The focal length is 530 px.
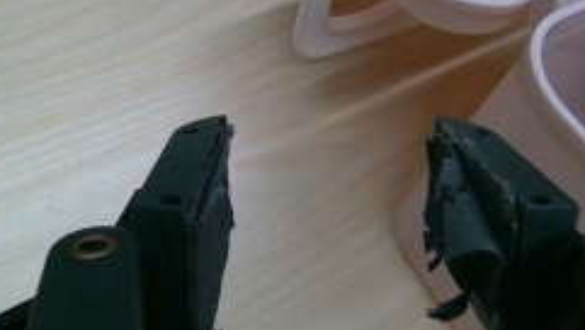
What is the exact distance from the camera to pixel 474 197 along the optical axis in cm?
8.8

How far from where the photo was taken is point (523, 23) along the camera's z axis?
0.164 metres

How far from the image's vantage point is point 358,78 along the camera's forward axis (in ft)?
0.944

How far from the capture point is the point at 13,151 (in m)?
0.235

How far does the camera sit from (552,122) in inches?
5.39

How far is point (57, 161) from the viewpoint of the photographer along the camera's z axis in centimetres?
23.7

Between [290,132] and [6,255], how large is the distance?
13.7cm

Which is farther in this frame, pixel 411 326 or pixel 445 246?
pixel 411 326

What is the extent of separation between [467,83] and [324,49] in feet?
0.308

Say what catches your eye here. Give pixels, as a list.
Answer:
- box wall [549,71]

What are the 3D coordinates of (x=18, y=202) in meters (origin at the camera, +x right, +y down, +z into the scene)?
(-0.118, 0.016, 0.225)

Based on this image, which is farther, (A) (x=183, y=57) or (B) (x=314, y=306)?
(A) (x=183, y=57)

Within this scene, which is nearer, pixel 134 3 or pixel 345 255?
pixel 345 255

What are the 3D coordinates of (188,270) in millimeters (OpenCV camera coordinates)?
(-15, 15, 76)

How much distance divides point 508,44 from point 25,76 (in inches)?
10.80

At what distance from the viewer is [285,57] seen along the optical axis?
286 mm

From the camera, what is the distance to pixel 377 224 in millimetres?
250

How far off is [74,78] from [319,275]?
15.2 centimetres
